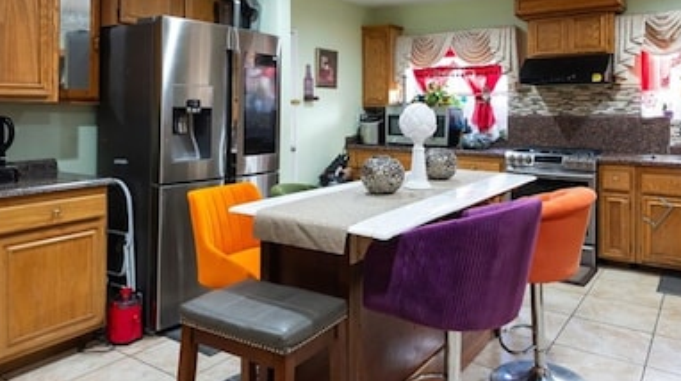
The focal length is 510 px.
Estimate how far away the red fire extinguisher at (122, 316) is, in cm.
285.4
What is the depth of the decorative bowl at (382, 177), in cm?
219.7
